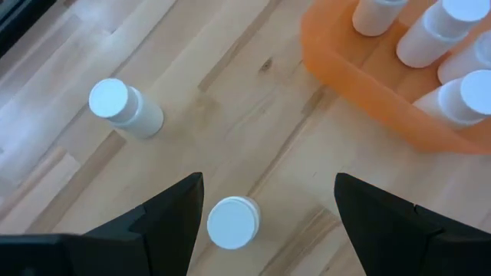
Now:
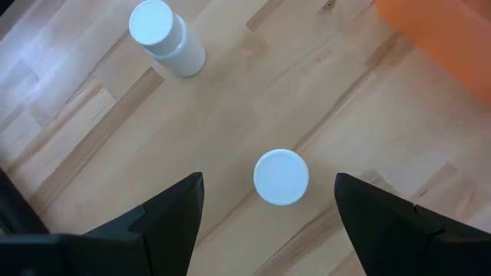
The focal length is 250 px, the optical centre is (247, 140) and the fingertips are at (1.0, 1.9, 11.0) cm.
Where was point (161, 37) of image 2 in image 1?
[118, 110]
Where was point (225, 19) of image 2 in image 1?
[179, 83]
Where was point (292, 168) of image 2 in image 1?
[241, 213]
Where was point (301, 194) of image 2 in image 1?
[252, 236]
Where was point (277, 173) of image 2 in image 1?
[228, 219]
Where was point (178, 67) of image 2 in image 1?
[138, 130]
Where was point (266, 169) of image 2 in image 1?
[218, 218]
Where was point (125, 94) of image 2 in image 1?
[89, 157]
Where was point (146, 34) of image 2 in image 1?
[104, 108]
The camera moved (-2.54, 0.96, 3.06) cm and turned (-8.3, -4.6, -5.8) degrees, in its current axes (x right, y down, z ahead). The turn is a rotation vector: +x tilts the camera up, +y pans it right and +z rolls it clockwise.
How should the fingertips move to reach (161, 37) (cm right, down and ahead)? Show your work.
Match in image 1: (118, 110)
Lens distortion: small
Without the rotation = (118, 110) rotated by (8.3, 4.6, 5.8) degrees = (144, 62)
Disparity in y = 62 - 37 = 25 px
Pixels from centre = 62 - 140 = -78 px
Depth = (focal length * move down - pixels from centre * move ahead) / disparity = (250 * 0.96 - (-78) * 3.06) / 25 = (240 - (-238.68)) / 25 = 478.68 / 25 = 19.1 cm
Right of the camera = (x - centre x) * depth / focal length = (161 - 247) * 19.1 / 250 = -6.6 cm
Down from the camera = (y - centre y) * depth / focal length = (37 - 140) * 19.1 / 250 = -7.9 cm
Offset = (right, down, depth) - fingertips = (-6.6, -7.9, 19.1) - (1.0, 1.9, 11.0) = (-7.6, -9.8, 8.1) cm
Between the fingers? no
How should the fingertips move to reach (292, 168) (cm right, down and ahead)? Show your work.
Match in image 1: (241, 213)
Lens distortion: small
Without the rotation = (241, 213) rotated by (8.3, 4.6, 5.8) degrees = (256, 175)
Disparity in x = 256 - 292 = -36 px
Pixels from centre = 256 - 247 = 9 px
Depth = (focal length * move right - pixels from centre * move ahead) / disparity = (250 * (-2.54) - 9 * 3.06) / (-36) = (-635 - 27.54) / (-36) = -662.54 / (-36) = 18.4 cm
Right of the camera = (x - centre x) * depth / focal length = (292 - 247) * 18.4 / 250 = 3.3 cm
Down from the camera = (y - centre y) * depth / focal length = (168 - 140) * 18.4 / 250 = 2.1 cm
Offset = (right, down, depth) - fingertips = (3.3, 2.1, 18.4) - (1.0, 1.9, 11.0) = (2.3, 0.2, 7.4) cm
Between the fingers? no
